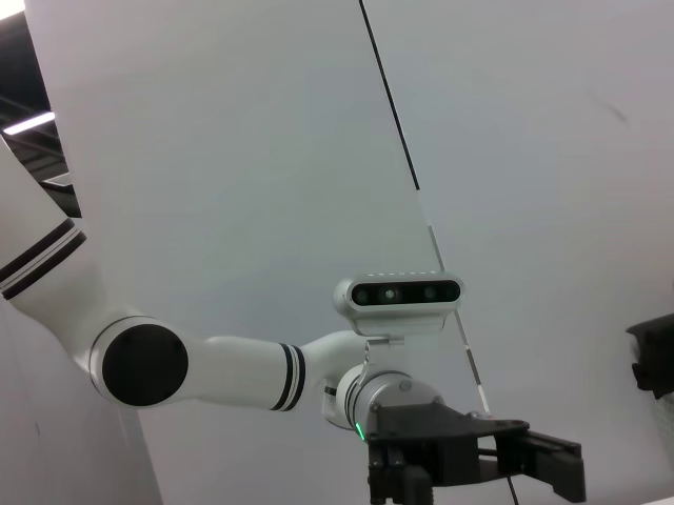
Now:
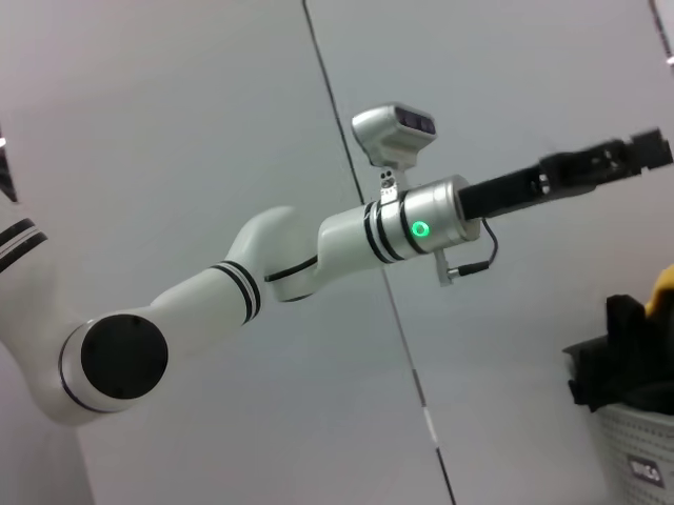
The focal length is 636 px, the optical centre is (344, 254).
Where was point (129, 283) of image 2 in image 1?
[179, 260]
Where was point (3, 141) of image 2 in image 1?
[52, 115]
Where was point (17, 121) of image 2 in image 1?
[67, 99]
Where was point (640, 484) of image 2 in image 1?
out of view
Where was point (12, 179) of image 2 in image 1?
[65, 159]
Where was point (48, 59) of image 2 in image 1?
[96, 35]
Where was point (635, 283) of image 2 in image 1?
out of view
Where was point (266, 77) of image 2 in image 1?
[313, 47]
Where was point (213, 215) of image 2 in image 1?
[261, 191]
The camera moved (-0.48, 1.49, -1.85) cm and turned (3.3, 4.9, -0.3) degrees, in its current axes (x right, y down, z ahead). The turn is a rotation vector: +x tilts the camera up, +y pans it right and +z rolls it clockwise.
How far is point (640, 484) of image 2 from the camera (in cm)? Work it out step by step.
In image 1: out of view, so can't triangulate
Depth by eye ≈ 59.3 cm
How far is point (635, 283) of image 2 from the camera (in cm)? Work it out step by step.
In image 1: out of view, so can't triangulate
Depth by eye ≈ 72.6 cm
